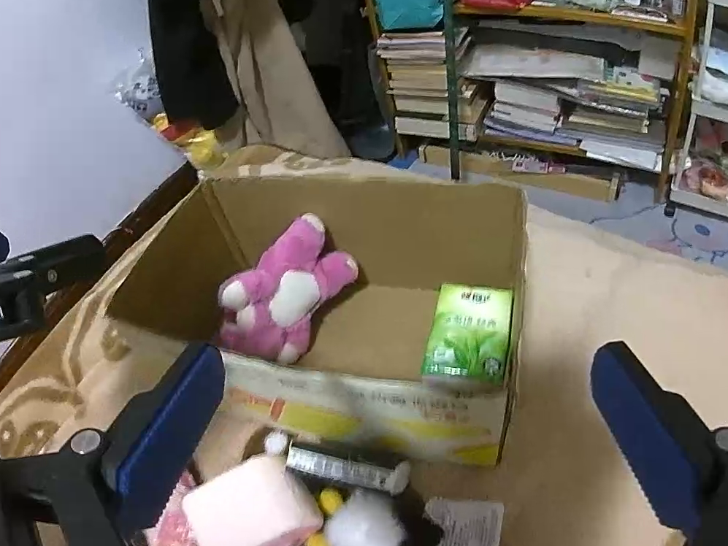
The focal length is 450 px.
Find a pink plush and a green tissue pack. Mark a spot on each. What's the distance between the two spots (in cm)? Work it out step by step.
Pink plush: at (269, 304), depth ≈ 30.6 cm
Green tissue pack: at (468, 344), depth ≈ 28.3 cm
Gap in the image plane ≈ 13.9 cm
Depth gap = 30.6 - 28.3 = 2.3 cm
Straight-line distance = √(gap in the image plane² + depth gap²) = √(13.9² + 2.3²) = 14.1 cm
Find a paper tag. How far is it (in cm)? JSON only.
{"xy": [472, 525], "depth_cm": 21.9}
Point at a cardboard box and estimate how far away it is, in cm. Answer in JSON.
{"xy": [415, 238], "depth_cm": 32.5}
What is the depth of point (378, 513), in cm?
20.5
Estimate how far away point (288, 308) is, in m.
0.310
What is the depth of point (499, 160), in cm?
108.3
